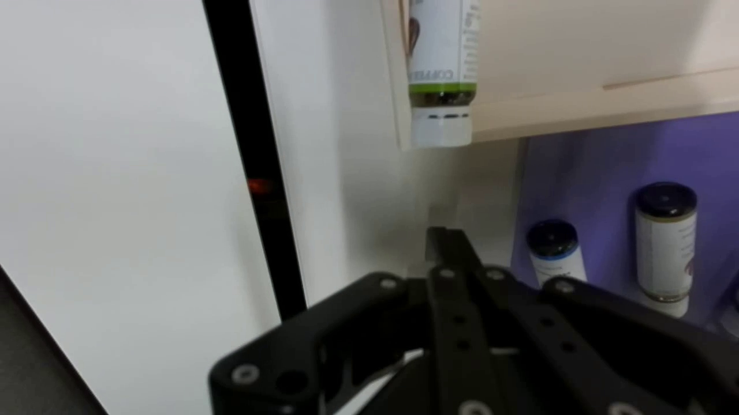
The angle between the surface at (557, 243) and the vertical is 21 deg.
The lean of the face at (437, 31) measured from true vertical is 74 deg.
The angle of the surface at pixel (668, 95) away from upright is 18 deg.
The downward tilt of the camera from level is 56 deg.
